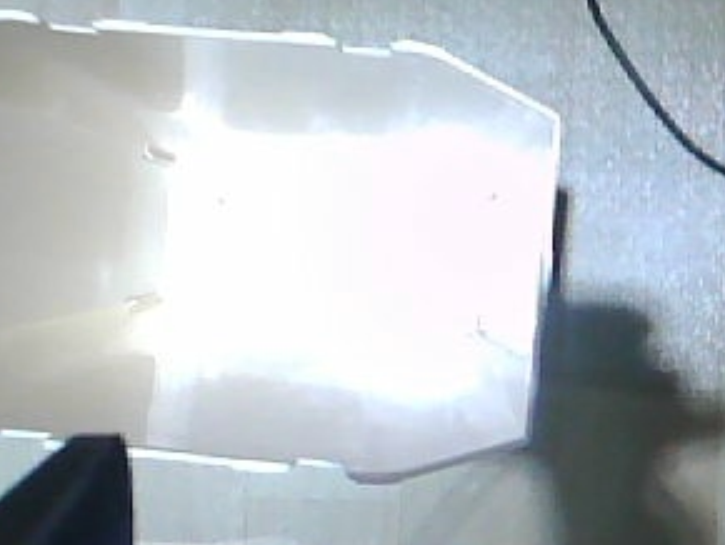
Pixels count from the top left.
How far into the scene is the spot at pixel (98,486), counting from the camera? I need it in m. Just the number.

0.104

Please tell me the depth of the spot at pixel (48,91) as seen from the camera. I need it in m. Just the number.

0.641

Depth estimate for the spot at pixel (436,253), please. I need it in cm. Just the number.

91.7

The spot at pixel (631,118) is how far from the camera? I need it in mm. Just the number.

984

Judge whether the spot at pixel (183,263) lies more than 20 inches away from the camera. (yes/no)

Yes.

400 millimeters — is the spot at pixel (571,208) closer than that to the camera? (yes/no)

No.

